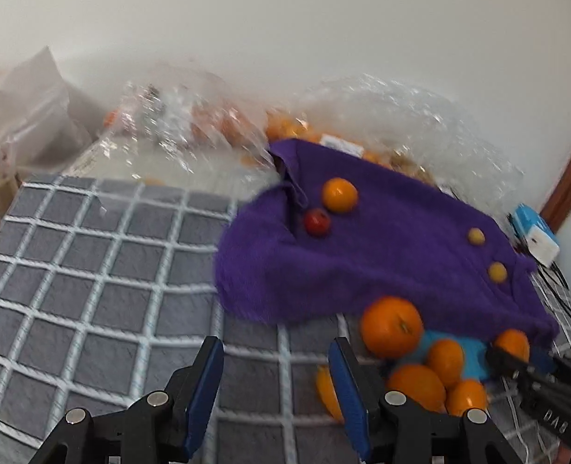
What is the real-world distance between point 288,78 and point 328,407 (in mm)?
440

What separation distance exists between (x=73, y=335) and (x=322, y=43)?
0.471 meters

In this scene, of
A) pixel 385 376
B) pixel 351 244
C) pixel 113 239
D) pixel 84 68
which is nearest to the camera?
pixel 385 376

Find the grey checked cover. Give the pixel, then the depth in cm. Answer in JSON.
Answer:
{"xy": [95, 301], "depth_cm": 14.7}

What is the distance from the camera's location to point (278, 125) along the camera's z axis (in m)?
0.379

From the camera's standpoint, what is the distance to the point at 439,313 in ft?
0.619

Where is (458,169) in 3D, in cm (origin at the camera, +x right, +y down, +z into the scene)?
(29.1, -11.6, 41.3)

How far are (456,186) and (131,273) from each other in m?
0.437

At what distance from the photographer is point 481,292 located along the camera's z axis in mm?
256

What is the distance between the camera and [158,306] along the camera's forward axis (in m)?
0.161

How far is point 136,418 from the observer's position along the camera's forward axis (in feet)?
0.185

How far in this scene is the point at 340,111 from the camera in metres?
0.389

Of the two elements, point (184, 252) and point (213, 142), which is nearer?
point (184, 252)

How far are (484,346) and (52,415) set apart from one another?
33.1cm

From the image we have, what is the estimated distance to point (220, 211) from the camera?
24.0 cm

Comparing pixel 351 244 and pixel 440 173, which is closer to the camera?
pixel 351 244

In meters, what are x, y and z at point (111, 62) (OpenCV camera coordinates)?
(-0.291, -0.306, 0.363)

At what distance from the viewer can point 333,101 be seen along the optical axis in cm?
38.1
